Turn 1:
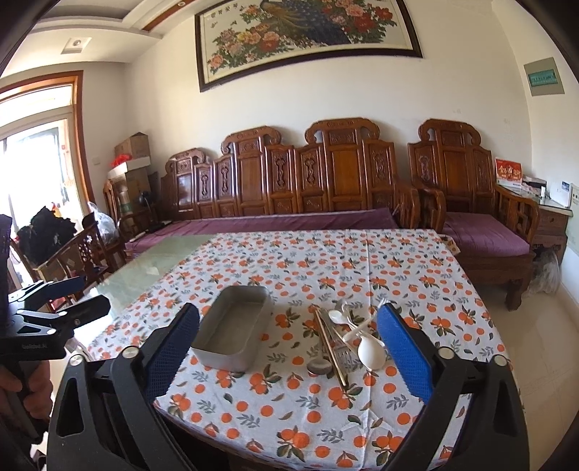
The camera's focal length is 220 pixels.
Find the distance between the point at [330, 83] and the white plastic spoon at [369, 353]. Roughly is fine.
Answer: around 163 centimeters
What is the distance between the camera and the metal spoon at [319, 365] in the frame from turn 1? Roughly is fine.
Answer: around 35 centimeters
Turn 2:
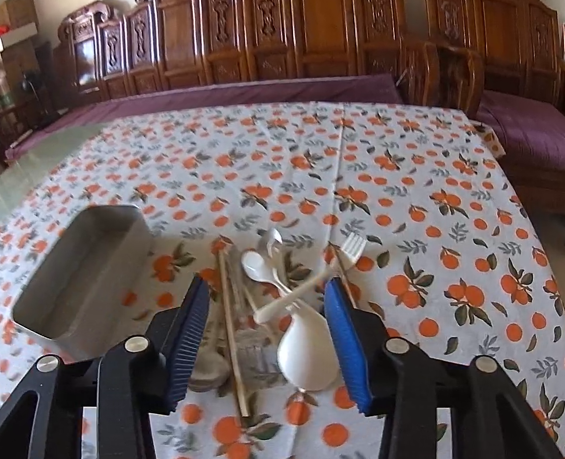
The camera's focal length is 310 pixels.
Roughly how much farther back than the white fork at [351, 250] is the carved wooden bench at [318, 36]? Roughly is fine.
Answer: around 77 centimeters
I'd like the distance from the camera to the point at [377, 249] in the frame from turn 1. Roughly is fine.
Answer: around 71 centimeters
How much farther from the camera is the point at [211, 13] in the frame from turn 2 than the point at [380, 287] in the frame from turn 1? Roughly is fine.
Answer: 63 centimeters
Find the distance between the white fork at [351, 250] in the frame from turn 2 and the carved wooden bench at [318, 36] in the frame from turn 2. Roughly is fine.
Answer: around 114 centimeters
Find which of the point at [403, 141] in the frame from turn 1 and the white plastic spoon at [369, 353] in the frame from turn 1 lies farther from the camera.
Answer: the point at [403, 141] in the frame from turn 1
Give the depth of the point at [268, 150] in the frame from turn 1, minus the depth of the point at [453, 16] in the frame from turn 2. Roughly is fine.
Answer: 63 centimeters
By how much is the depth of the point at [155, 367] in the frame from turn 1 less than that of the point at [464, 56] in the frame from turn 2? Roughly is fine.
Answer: 57 centimeters
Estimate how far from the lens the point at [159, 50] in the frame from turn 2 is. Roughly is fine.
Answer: around 130 centimeters
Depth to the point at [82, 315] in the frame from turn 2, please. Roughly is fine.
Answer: around 25 centimeters
